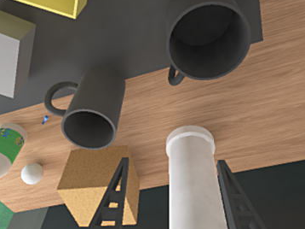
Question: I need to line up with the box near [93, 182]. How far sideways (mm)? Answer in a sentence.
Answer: Relative to the jaws, the side-to-side position of the box near [93, 182] is 115 millimeters left.

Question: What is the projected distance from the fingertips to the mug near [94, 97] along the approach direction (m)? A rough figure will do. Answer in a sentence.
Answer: Looking down the gripper's axis, the fingertips are behind the mug near [94, 97] by 0.19 meters.

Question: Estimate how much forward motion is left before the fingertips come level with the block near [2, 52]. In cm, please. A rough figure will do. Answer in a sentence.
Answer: Along where the gripper points, the separation between its tips and the block near [2, 52] is 23 centimeters.

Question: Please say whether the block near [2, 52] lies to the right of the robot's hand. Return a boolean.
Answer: False

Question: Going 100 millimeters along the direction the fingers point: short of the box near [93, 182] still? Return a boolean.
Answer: True

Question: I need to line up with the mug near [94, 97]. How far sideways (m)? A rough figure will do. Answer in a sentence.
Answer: For the fingers to line up with the mug near [94, 97], the hand should shift 0.09 meters left.

